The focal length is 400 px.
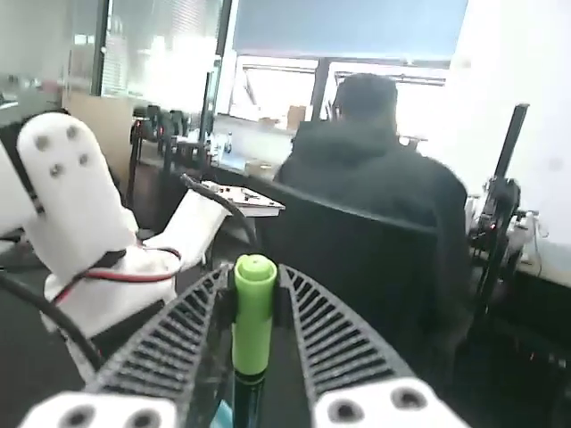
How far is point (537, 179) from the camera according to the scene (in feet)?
6.20

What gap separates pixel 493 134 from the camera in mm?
1997

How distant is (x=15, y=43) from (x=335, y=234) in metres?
2.66

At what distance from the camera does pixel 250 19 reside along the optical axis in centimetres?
294.9

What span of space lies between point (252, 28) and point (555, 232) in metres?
2.35

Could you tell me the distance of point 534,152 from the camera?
189.6 cm

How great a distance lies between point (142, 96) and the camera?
116.55 inches

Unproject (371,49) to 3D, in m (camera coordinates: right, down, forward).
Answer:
(0.465, -0.979, 2.394)

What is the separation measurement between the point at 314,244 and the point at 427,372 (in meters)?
0.37

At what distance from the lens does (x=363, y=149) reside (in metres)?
0.89

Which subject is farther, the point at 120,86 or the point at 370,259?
the point at 120,86

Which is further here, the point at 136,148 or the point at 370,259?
the point at 136,148

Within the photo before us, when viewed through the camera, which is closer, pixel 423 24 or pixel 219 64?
pixel 423 24

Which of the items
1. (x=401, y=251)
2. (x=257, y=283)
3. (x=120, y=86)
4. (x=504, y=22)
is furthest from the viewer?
(x=120, y=86)

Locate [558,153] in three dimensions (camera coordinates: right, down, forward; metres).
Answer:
(1.208, -0.276, 1.840)

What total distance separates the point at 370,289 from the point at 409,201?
194 millimetres

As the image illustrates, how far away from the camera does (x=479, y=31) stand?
202.5 cm

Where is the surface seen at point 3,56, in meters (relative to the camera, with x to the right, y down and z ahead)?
(-1.768, -0.961, 2.431)

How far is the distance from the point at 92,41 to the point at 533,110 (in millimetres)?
2709

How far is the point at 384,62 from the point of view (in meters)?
2.36

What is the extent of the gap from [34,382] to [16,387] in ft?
0.05

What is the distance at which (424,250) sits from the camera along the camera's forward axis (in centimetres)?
78.7

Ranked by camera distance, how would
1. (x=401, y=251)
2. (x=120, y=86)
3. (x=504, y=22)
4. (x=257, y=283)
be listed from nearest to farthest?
(x=257, y=283), (x=401, y=251), (x=504, y=22), (x=120, y=86)
